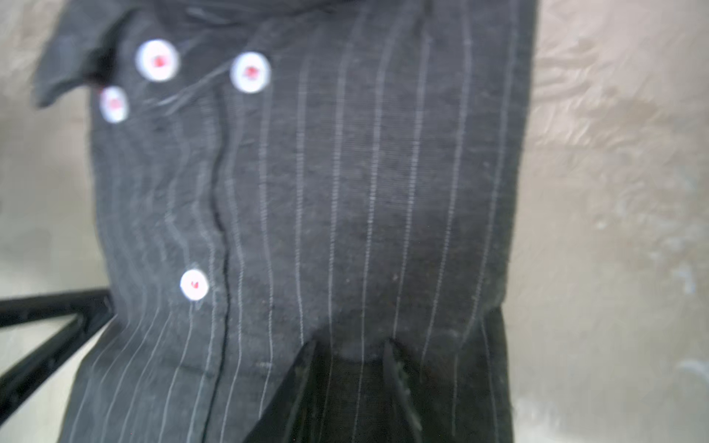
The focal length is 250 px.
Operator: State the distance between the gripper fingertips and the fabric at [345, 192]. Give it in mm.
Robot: Roughly 60 mm.
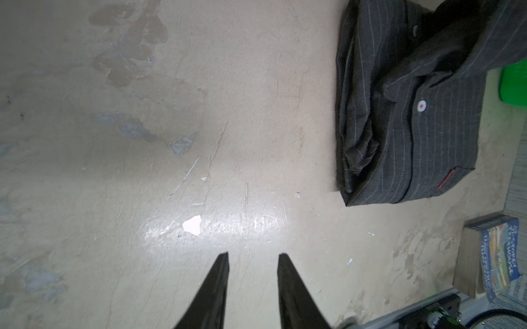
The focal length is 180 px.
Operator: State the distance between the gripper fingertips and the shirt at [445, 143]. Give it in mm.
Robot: Roughly 283 mm.
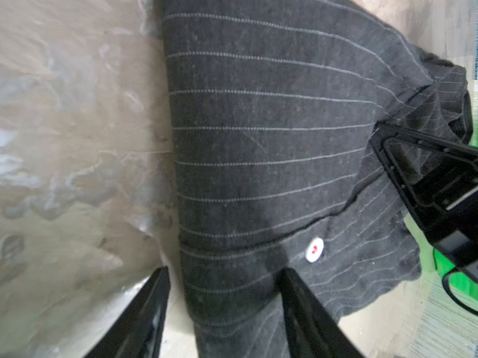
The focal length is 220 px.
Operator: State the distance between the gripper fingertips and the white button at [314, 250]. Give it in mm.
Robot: Roughly 57 mm.
